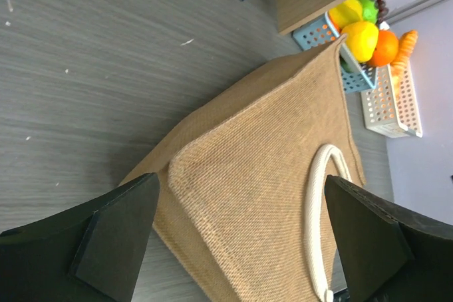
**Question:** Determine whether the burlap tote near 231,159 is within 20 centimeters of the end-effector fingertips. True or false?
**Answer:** true

